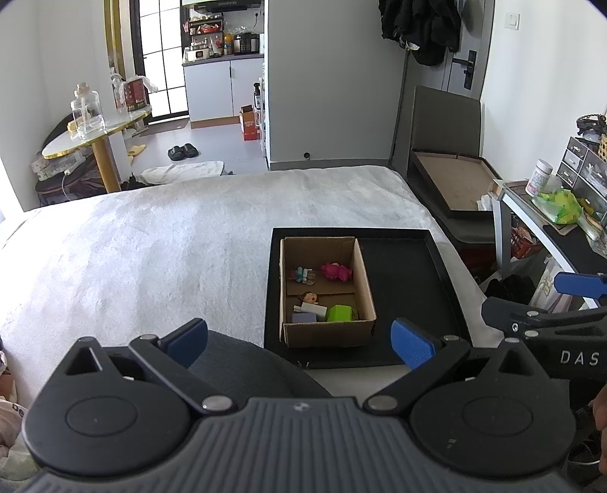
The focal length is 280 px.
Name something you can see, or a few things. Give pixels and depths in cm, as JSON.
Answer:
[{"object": "brown cardboard box", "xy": [326, 334], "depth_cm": 42.9}, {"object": "black rectangular tray", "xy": [414, 288], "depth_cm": 57.8}]

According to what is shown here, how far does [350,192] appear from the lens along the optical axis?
858 millimetres

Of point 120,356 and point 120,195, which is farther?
point 120,195

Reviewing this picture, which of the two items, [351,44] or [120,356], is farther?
[351,44]

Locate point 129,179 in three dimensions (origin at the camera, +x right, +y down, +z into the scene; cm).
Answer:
(-122.1, -53.3, 172.0)

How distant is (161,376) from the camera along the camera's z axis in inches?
2.62

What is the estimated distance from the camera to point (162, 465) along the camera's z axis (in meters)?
0.037

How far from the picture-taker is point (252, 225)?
73.9 cm

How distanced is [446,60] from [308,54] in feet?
2.588

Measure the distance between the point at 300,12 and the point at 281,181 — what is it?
45.38 inches

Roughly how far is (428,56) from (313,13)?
2.242ft

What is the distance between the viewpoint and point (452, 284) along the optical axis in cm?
55.2

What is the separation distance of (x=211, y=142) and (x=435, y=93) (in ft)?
6.375

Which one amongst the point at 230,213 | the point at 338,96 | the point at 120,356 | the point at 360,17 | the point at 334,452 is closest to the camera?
the point at 334,452

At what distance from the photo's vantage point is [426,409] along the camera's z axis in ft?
0.177

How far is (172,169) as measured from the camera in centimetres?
184.1

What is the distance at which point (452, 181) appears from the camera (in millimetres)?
906

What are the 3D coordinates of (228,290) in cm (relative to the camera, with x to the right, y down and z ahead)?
(-14.5, 7.5, 56.7)
